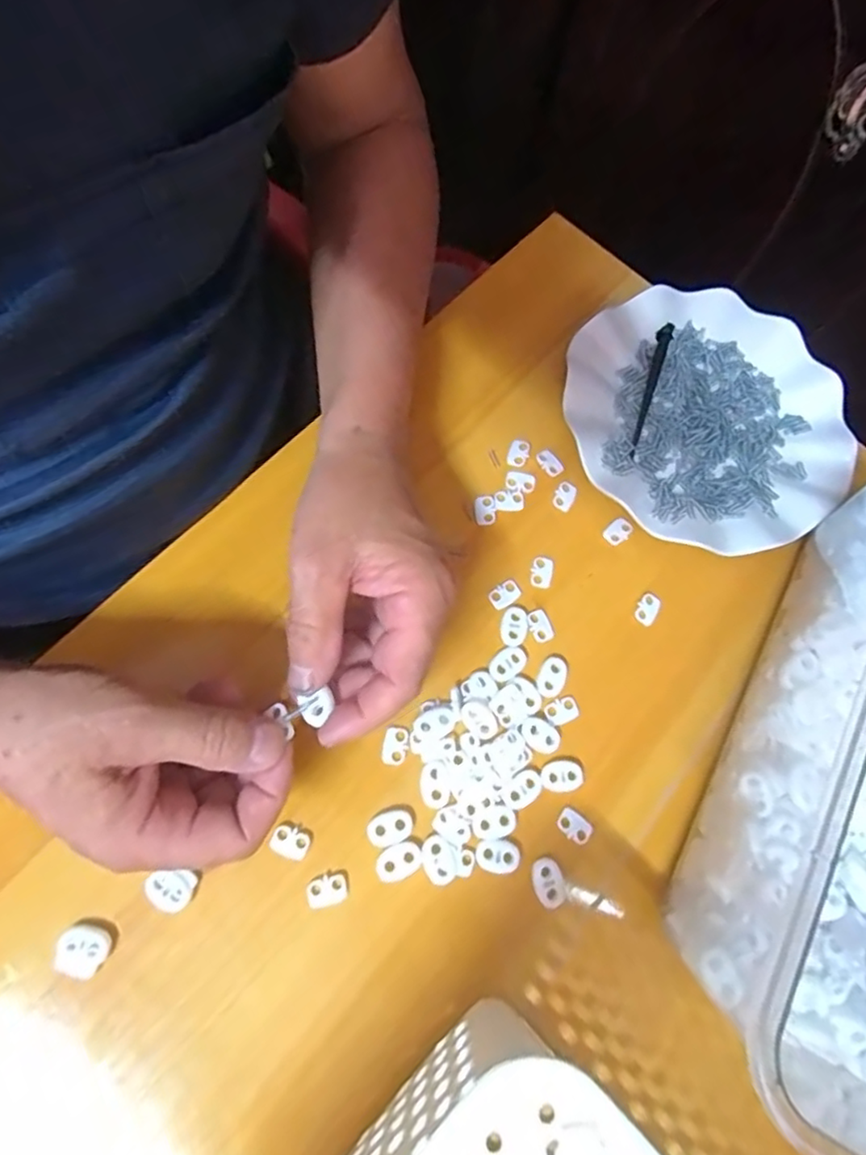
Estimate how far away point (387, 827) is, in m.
0.312
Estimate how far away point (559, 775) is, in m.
0.330
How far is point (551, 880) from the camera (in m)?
0.312
